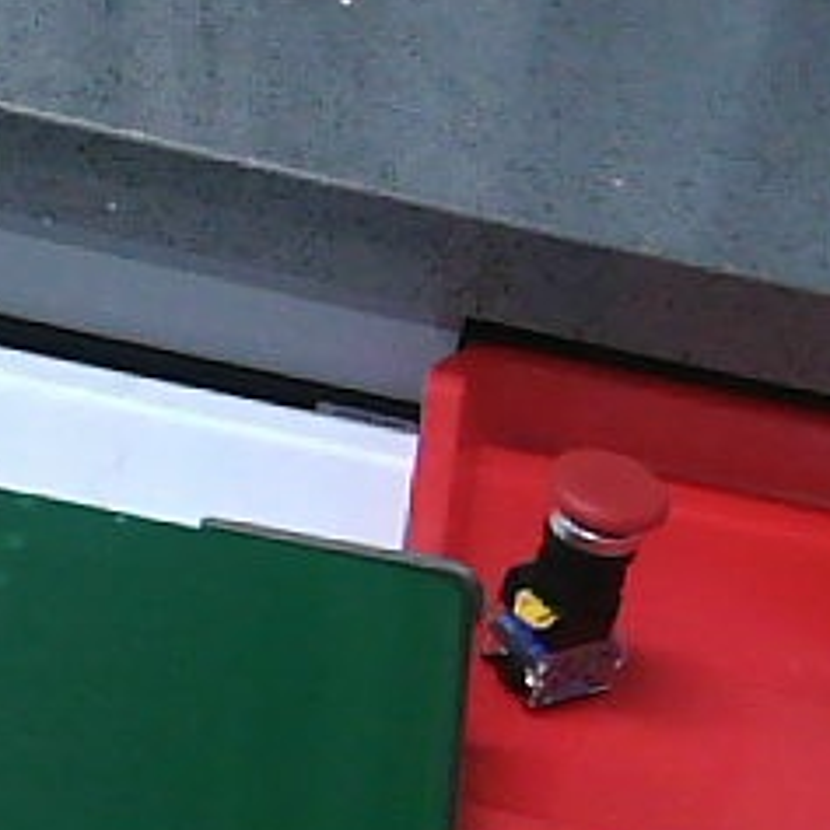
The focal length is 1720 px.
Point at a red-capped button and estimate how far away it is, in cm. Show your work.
Position in the image: (611, 495)
Edge pixels: (555, 493), (667, 493)
Size in the image = 667 − 555 = 112 px
Actual size ≈ 3.4 cm
Distance from the camera = focal length × actual size / size in the image = 1720 × 3.4 / 112 = 52.2 cm
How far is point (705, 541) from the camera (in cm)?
62.7
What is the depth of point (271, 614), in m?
0.445
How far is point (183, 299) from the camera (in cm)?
62.7
